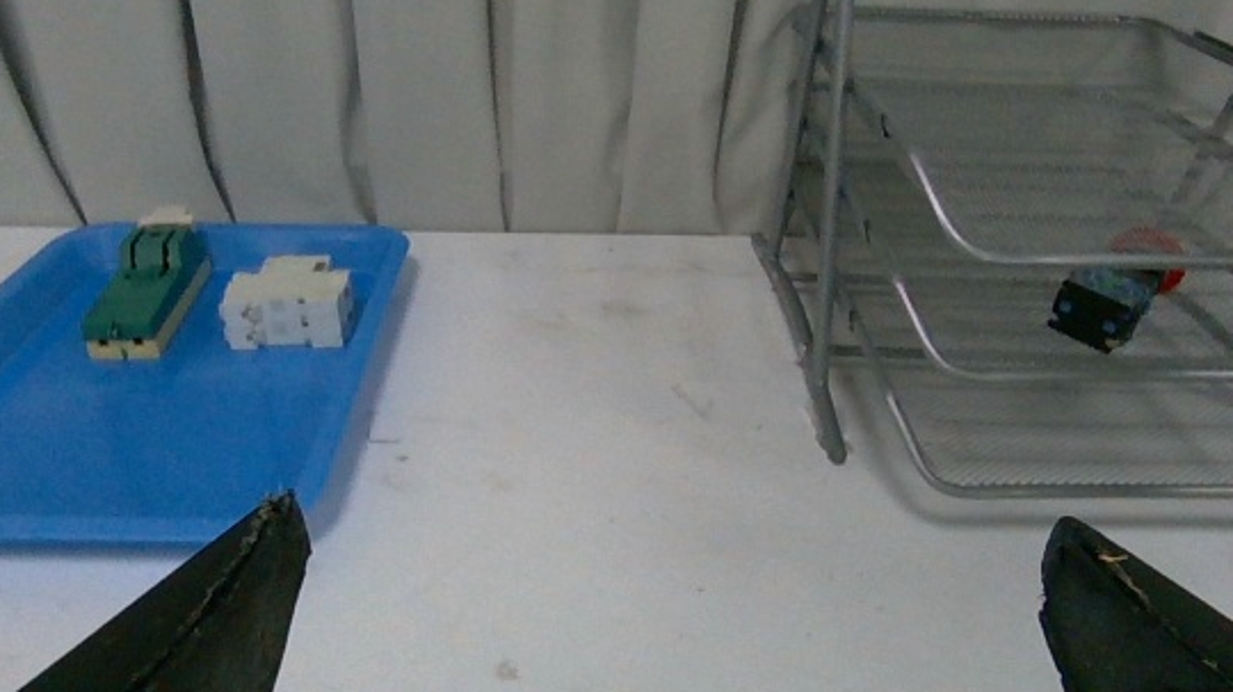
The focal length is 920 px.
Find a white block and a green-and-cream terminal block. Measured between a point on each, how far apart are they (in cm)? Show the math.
White block: pixel (286, 307), depth ~ 58.4 cm
Green-and-cream terminal block: pixel (147, 293), depth ~ 60.0 cm
Difference across the image ~ 9.8 cm
Depth difference = 60.0 - 58.4 = 1.6 cm
Straight-line distance = sqrt(difference across the image**2 + depth difference**2) = sqrt(9.8**2 + 1.6**2) = 9.9 cm
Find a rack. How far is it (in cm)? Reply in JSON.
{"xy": [829, 213], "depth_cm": 52.6}
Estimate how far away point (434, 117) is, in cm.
68.5
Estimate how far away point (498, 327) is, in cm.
63.4
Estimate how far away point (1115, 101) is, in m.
0.66
